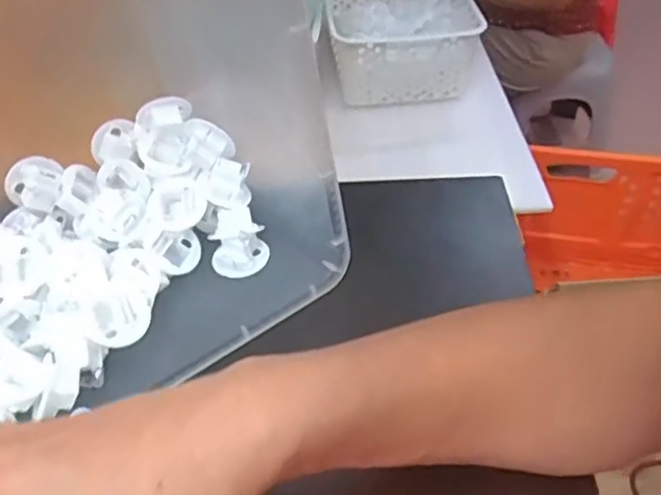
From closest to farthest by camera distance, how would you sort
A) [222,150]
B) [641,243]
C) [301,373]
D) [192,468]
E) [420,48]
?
[192,468] < [301,373] < [222,150] < [420,48] < [641,243]

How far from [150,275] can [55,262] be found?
52 mm

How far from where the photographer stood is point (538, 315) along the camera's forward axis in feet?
0.922

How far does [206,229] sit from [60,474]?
0.227 metres

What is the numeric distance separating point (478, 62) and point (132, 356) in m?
0.734

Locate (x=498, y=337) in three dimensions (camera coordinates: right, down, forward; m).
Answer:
(0.070, 0.037, 0.269)

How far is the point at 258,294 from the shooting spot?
0.374 metres

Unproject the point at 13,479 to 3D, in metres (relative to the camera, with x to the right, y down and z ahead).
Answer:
(-0.090, 0.066, 0.193)

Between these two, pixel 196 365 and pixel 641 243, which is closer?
pixel 196 365

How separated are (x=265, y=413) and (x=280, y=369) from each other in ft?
0.084

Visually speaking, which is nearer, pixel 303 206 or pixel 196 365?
pixel 196 365

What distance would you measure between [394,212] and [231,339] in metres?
0.134

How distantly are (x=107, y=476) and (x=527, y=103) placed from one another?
150.0cm

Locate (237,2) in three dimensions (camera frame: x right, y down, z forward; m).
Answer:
(-0.047, -0.125, 0.334)

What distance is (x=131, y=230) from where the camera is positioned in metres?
0.399

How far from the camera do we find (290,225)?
0.399 meters

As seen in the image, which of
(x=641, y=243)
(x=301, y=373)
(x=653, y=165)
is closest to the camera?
(x=301, y=373)

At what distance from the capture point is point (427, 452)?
0.831 ft

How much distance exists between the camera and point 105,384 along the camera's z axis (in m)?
0.336

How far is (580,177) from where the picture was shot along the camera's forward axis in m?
1.229

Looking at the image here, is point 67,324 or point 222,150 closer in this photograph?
point 67,324

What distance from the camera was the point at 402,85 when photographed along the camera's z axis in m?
0.916

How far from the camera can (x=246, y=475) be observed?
0.203m
